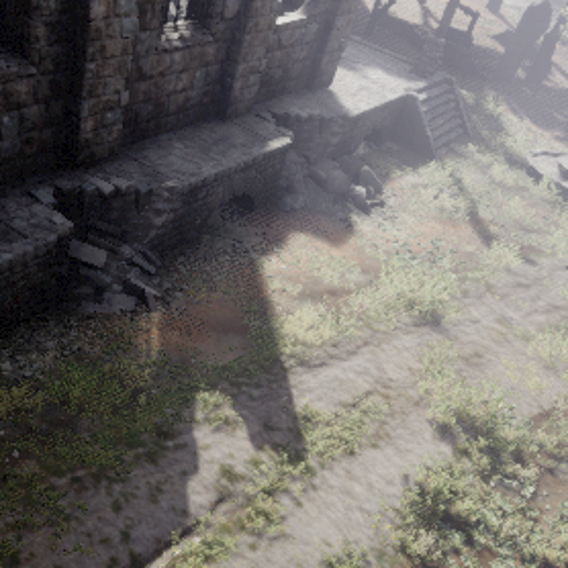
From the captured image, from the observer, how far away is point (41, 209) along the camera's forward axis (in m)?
11.6

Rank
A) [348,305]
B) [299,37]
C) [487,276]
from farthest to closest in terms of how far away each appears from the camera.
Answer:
[299,37] → [487,276] → [348,305]

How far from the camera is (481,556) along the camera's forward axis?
32.5ft

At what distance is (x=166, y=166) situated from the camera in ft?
47.3

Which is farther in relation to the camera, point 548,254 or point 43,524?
point 548,254

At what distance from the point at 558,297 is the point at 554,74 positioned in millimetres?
25142

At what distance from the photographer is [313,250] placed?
16.5 metres

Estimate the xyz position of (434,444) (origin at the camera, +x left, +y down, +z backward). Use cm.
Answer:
(-254, 284, -1157)

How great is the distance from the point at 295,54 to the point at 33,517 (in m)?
15.5

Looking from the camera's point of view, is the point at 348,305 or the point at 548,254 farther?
the point at 548,254

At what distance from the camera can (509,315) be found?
16693 mm

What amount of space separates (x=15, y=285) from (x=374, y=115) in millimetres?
14282

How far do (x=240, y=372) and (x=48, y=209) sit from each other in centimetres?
455

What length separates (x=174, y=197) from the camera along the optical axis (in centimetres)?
1357

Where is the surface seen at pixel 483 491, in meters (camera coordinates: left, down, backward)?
(-3.28, 3.53, -11.18)

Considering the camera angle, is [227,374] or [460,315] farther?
[460,315]

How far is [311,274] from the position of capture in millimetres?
15520

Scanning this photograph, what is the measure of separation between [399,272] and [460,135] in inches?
500

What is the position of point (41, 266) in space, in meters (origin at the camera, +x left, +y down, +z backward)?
(4.09, -0.28, -10.71)

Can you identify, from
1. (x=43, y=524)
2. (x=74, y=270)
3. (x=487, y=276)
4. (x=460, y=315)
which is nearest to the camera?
(x=43, y=524)

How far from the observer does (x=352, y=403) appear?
11.9m

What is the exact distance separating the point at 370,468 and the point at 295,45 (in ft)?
42.5

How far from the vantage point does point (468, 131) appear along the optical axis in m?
26.8
